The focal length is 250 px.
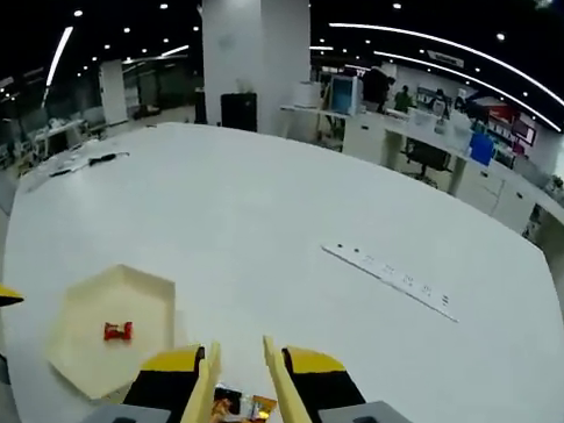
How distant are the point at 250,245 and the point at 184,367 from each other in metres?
0.376

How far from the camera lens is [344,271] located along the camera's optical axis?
0.404m

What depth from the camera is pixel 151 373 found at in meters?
0.063

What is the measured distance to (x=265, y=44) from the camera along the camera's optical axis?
2328mm

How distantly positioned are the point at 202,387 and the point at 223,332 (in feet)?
0.819

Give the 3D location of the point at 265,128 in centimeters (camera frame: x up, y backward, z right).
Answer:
(101.5, -287.5, -17.4)

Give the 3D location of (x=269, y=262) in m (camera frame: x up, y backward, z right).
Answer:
(-0.086, -0.411, -0.021)

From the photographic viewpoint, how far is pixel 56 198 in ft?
1.936

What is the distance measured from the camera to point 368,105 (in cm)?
296.8

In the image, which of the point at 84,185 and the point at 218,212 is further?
the point at 84,185

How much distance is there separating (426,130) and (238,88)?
6.903ft

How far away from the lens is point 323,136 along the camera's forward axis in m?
3.488

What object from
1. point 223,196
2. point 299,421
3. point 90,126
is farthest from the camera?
point 90,126

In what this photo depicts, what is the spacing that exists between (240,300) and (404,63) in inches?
284.59

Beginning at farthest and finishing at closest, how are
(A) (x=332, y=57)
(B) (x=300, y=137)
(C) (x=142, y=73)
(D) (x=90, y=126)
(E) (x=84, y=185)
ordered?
(A) (x=332, y=57) → (C) (x=142, y=73) → (D) (x=90, y=126) → (B) (x=300, y=137) → (E) (x=84, y=185)

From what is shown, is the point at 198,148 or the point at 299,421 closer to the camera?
the point at 299,421

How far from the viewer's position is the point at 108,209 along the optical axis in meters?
0.530

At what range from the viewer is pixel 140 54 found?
4402 millimetres

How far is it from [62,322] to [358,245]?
1.756 feet

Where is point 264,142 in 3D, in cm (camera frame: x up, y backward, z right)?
(31.7, -109.1, -7.3)

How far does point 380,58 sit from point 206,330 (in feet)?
23.901

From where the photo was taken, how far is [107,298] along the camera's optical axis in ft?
0.953

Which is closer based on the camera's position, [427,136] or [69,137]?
[427,136]
